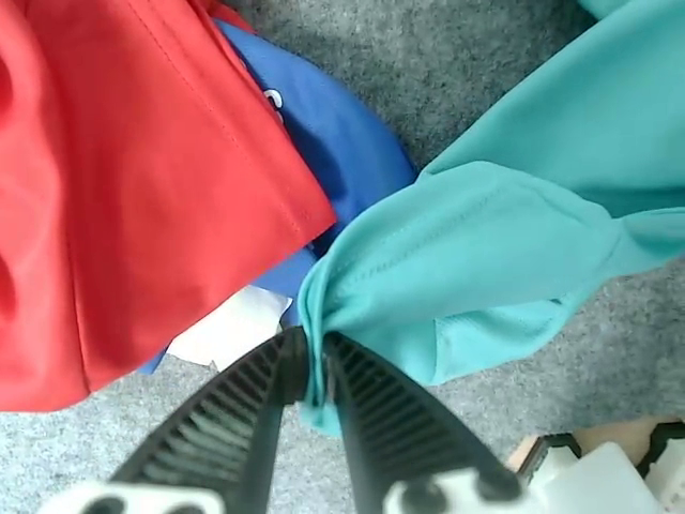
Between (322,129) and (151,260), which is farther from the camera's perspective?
(322,129)

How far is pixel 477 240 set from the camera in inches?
5.88

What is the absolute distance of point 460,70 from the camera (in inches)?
8.07

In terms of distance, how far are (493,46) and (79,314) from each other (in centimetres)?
18.3

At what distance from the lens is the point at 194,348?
0.231m

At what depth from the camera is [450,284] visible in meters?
0.149

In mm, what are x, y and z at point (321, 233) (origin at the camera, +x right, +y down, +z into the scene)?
(-8, -10, 195)

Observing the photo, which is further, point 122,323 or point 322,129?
point 322,129

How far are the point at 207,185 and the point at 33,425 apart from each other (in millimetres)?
222

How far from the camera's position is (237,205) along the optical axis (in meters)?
0.164

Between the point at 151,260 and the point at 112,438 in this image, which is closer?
the point at 151,260

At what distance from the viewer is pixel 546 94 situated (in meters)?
0.164

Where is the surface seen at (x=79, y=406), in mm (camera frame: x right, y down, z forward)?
(-150, 85, 278)

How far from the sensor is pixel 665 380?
229 mm

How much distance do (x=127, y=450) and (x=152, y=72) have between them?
0.722ft

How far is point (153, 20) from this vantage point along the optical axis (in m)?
0.161

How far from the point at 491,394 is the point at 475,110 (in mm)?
135

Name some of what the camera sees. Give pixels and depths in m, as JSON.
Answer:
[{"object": "teal shirt", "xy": [503, 246], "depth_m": 0.151}, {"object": "blue shirt", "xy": [332, 150], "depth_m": 0.180}, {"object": "red shirt", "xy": [128, 193], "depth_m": 0.152}]
